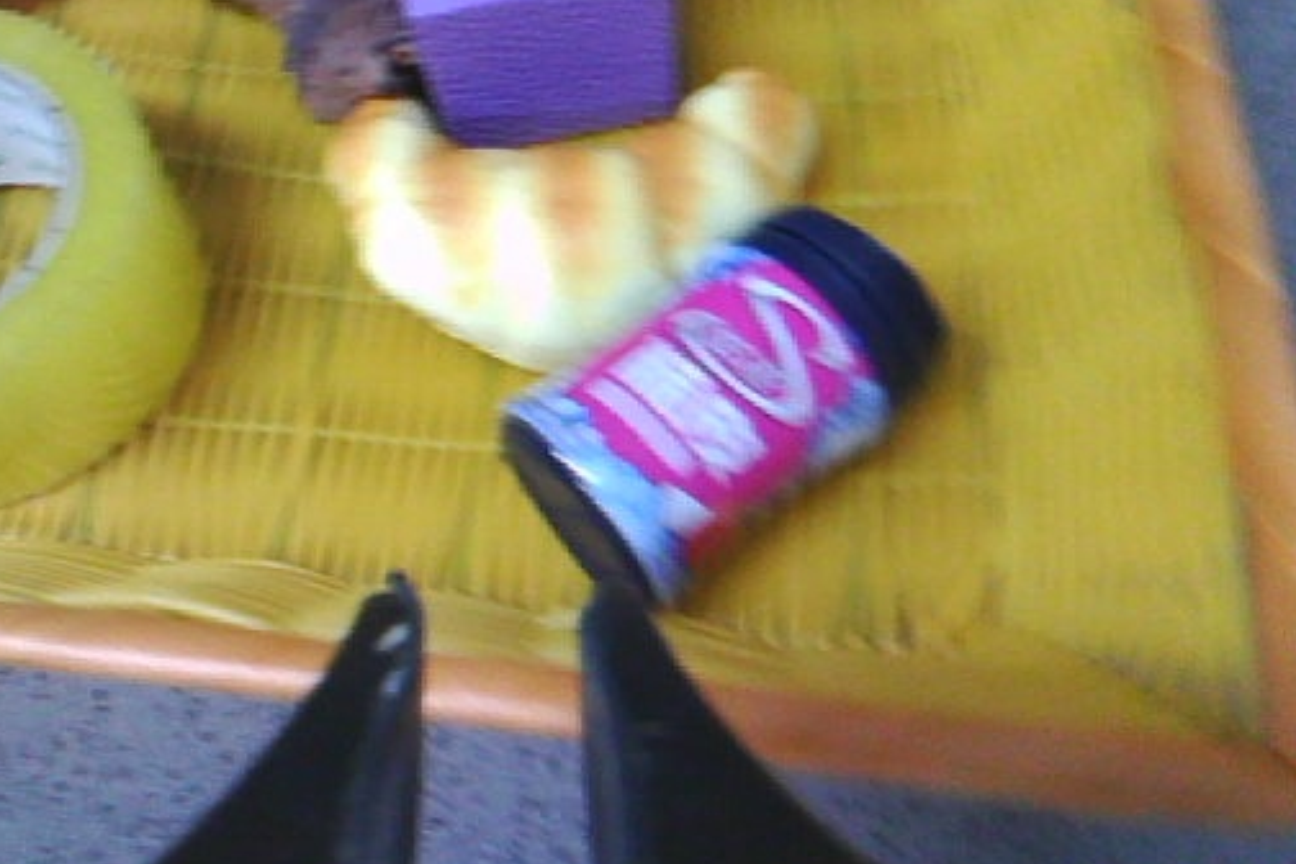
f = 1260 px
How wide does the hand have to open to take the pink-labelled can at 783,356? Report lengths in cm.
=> roughly 4.2 centimetres
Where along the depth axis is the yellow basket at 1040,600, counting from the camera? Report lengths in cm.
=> roughly 24.2 centimetres
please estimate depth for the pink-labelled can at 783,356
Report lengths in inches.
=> roughly 9.4 inches
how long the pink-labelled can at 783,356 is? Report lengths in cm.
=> roughly 8.4 centimetres
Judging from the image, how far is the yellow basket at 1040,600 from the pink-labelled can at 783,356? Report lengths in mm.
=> roughly 68 millimetres
